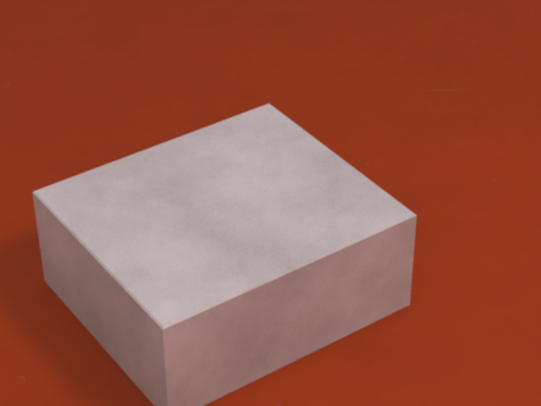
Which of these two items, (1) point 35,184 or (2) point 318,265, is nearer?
(2) point 318,265

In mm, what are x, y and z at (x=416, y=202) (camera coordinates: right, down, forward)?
(77, 0, 694)

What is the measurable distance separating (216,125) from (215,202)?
6.5 centimetres

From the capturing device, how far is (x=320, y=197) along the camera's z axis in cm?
60.5

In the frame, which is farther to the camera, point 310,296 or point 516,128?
point 516,128

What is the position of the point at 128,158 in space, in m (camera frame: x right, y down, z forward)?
(-0.068, -0.021, 0.631)

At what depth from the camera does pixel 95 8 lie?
0.869 metres

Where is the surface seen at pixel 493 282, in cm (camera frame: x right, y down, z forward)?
(10.8, 3.8, 64.1)

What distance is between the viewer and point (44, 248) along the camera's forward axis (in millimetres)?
625

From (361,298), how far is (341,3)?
324 millimetres

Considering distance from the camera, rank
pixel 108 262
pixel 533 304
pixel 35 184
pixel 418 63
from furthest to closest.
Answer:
pixel 418 63 → pixel 35 184 → pixel 533 304 → pixel 108 262

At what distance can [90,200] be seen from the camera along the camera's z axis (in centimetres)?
60.4

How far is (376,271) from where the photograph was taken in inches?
23.55

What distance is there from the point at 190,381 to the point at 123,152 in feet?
0.680

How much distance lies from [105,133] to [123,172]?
13.2 centimetres

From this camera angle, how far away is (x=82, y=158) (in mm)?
728

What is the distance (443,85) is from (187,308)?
30.4 cm

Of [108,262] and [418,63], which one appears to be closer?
[108,262]

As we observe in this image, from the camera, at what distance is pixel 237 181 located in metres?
0.616

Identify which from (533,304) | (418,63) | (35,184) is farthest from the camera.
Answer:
(418,63)

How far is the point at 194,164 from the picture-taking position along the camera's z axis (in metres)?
0.627

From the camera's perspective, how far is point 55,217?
0.596 meters

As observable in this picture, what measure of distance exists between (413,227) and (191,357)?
12.1 centimetres
